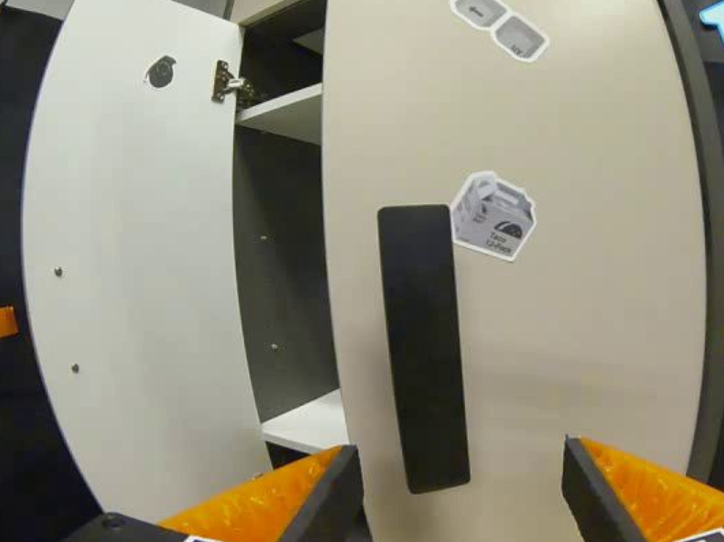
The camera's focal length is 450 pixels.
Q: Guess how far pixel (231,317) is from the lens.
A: approximately 0.522 m
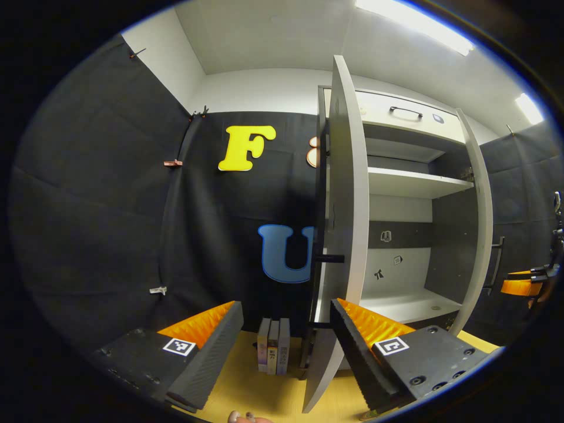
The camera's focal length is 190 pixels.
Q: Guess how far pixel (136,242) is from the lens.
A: approximately 0.527 m
